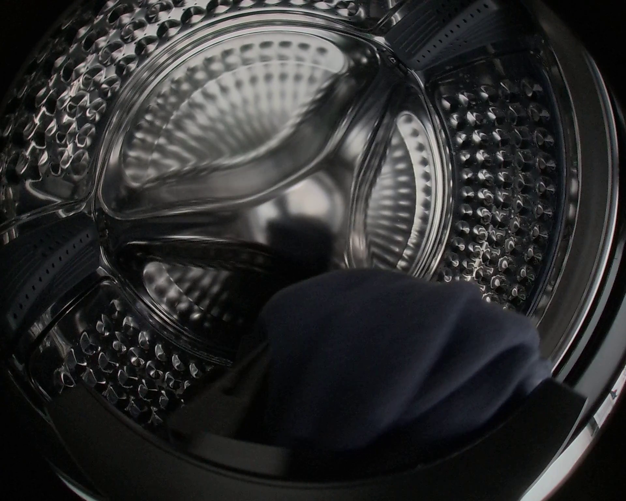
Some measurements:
> Compute the depth of the point at (444, 124) in camera coordinates. [centimetres]
17.3 centimeters
> Which lies at the greater depth: the point at (436, 269) or the point at (466, 232)?
The point at (436, 269)
> Let me know the depth of the point at (445, 243). [centimetres]
24.2 centimeters
> Depth of the point at (427, 115) from the viewer (centimetres)?
17.3 centimeters
> For this image, determine the depth of the point at (456, 200). [centimetres]
21.9 centimeters
> For this image, determine the depth of the point at (444, 188). [centimetres]
22.4 centimeters
> How far is the point at (427, 115) to the point at (444, 124) (centimetres)?
2.9 centimeters
